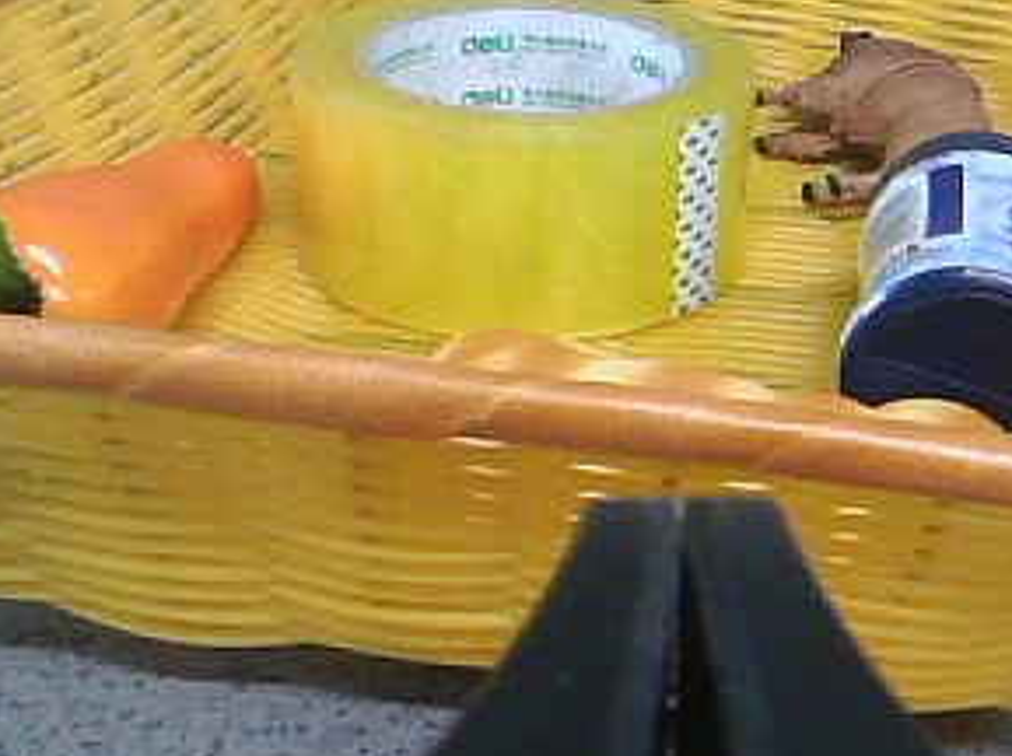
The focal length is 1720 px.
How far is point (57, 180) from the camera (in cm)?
34.7
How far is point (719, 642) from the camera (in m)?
0.090
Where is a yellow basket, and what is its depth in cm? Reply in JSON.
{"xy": [274, 470], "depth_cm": 24.0}
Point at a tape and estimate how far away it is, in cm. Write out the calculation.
Pixel: (516, 155)
Edge pixels: (295, 162), (744, 162)
Apparent span = 744 − 295 = 449 px
True span ≈ 10.1 cm
Depth = focal length × true span / apparent span = 1720 × 10.1 / 449 = 38.7 cm
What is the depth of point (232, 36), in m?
0.474
